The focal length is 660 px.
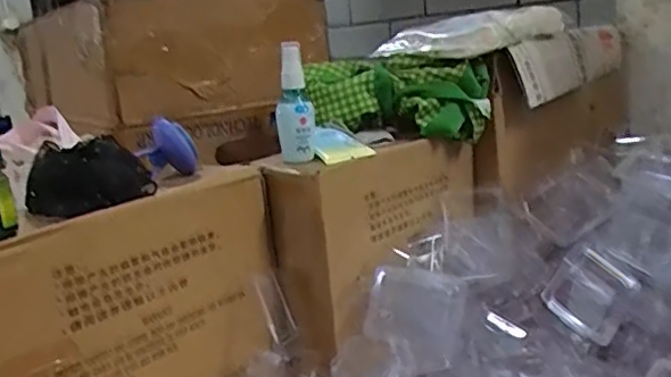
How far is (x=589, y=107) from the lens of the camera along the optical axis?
95.5 centimetres

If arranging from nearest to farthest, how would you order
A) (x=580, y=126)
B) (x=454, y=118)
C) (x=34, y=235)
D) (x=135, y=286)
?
(x=34, y=235) → (x=135, y=286) → (x=454, y=118) → (x=580, y=126)

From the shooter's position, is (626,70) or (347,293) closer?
(347,293)

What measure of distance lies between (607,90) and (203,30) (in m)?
0.586

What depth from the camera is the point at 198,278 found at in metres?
0.615

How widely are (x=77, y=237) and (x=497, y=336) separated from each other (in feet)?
1.293

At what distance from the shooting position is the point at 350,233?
2.226 feet

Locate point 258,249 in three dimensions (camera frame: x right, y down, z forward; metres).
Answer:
(-0.077, 0.061, 0.662)

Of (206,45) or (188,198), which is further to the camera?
(206,45)

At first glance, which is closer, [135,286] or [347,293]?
[135,286]

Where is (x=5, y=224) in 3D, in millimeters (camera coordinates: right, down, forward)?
(-252, 27, 505)

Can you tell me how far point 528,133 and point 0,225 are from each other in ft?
2.029

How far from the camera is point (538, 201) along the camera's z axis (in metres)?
0.734

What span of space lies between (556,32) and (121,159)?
1.889 ft

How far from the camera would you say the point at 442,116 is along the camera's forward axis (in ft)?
2.500

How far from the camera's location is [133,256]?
558 millimetres

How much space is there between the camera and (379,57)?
78.7 centimetres

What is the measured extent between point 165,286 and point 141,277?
0.090 feet

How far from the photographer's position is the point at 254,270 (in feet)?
2.155

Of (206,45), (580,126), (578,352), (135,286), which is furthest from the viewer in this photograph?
(580,126)

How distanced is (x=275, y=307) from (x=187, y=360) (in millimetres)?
102

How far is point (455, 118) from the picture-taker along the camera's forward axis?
0.764m

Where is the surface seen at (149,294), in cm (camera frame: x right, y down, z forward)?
(-16.2, 9.3, 58.0)
